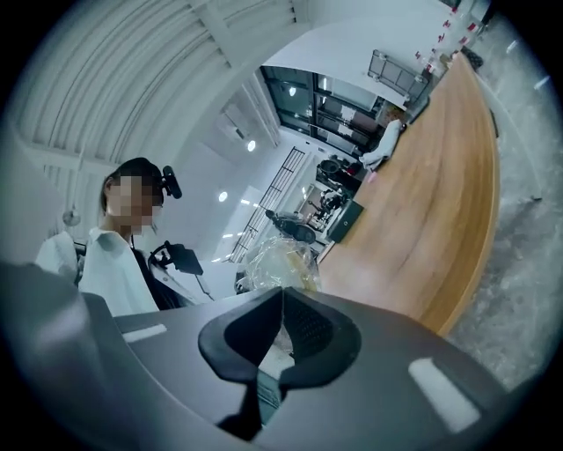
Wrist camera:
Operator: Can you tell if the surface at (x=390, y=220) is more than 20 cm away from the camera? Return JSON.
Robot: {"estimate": true}
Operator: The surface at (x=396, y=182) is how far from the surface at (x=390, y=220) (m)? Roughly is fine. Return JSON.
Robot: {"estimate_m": 0.18}
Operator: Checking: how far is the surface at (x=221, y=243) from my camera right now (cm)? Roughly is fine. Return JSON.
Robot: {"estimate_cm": 646}
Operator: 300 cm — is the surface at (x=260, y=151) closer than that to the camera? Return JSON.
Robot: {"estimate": false}
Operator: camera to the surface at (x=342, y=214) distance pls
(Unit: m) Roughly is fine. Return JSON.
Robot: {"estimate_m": 0.69}
